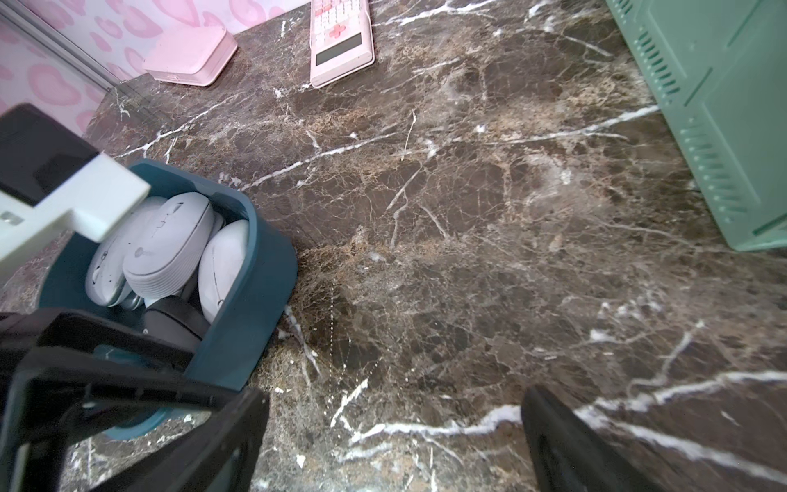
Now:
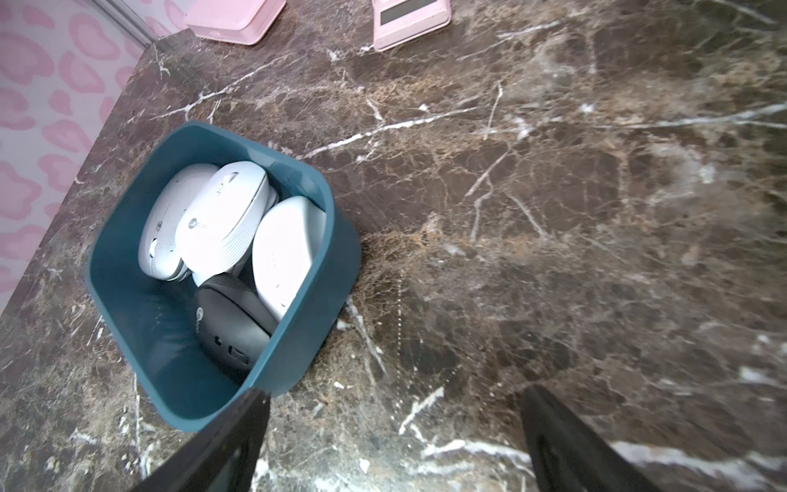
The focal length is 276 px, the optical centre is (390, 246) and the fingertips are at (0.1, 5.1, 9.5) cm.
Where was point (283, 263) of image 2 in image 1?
[223, 282]
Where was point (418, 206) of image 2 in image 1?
[348, 221]
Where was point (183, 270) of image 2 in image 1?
[124, 295]
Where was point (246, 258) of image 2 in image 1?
[193, 280]
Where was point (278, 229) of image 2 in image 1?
[221, 251]
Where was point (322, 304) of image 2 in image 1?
[254, 316]
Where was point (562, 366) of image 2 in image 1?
[461, 347]
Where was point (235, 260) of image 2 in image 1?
[181, 283]
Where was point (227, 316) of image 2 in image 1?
[173, 335]
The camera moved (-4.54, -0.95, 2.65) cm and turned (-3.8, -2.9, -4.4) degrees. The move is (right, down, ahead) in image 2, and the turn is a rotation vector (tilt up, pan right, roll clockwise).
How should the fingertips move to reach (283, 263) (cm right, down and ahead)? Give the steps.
In image 1: (223, 282)
Lens distortion: small
Without the rotation = (223, 282) rotated by (3.8, 2.9, 4.4) degrees = (241, 251)
Shift in x = 241 - 283 = -42 px
Pixels from centre = 241 - 390 = -149 px
Depth = (focal length * move right - pixels from centre * move ahead) / shift = (276 * (-4.54) - (-149) * 2.65) / (-42) = (-1253.04 - (-394.85)) / (-42) = -858.19 / (-42) = 20.4 cm
Right of the camera = (x - centre x) * depth / focal length = (283 - 390) * 20.4 / 276 = -7.9 cm
Down from the camera = (y - centre y) * depth / focal length = (263 - 246) * 20.4 / 276 = 1.3 cm
From the fingertips = (right, down, depth) - fingertips = (-7.9, 1.3, 20.4) - (0.1, 5.1, 9.5) = (-8.0, -3.8, 10.9) cm
Between the fingers? no
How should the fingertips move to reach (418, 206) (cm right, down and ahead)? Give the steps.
In image 1: (348, 221)
Lens distortion: small
Without the rotation = (348, 221) rotated by (3.8, 2.9, 4.4) degrees = (365, 200)
Shift in x = 365 - 418 = -53 px
Pixels from centre = 365 - 390 = -25 px
Depth = (focal length * move right - pixels from centre * move ahead) / shift = (276 * (-4.54) - (-25) * 2.65) / (-53) = (-1253.04 - (-66.25)) / (-53) = -1186.79 / (-53) = 22.4 cm
Right of the camera = (x - centre x) * depth / focal length = (418 - 390) * 22.4 / 276 = 2.3 cm
Down from the camera = (y - centre y) * depth / focal length = (206 - 246) * 22.4 / 276 = -3.2 cm
From the fingertips = (right, down, depth) - fingertips = (2.3, -3.2, 22.4) - (0.1, 5.1, 9.5) = (2.2, -8.3, 12.9) cm
Between the fingers? no
